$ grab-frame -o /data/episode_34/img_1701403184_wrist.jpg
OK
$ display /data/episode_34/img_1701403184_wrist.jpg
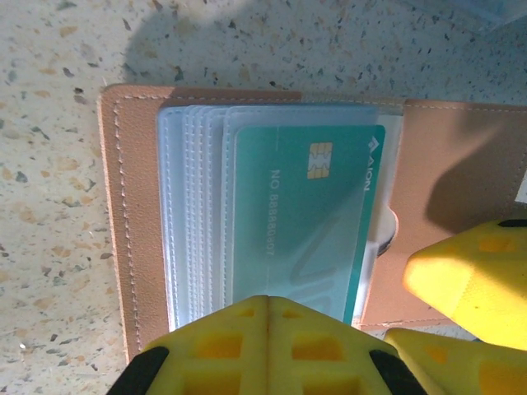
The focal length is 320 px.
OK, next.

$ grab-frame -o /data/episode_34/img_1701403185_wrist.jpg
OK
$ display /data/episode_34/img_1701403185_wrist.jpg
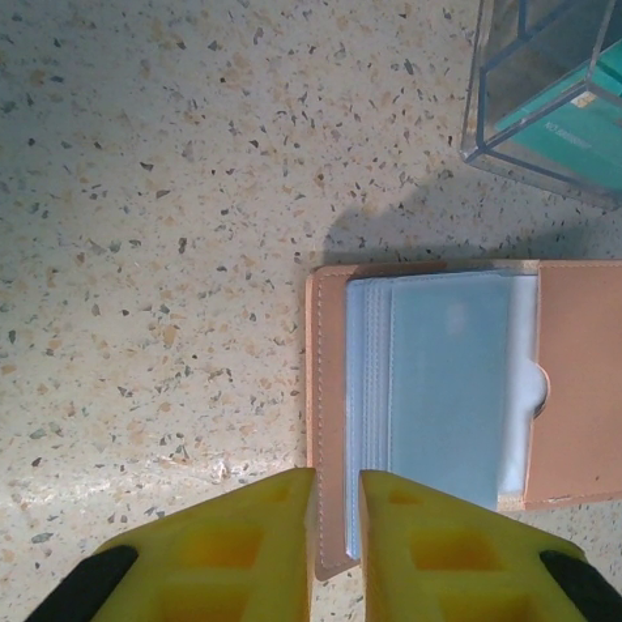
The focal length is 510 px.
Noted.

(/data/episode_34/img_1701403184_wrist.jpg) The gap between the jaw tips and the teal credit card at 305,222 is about 3 centimetres.
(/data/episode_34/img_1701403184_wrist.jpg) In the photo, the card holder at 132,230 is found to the left of the gripper.
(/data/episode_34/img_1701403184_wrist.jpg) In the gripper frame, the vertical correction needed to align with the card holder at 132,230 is 3 centimetres up.
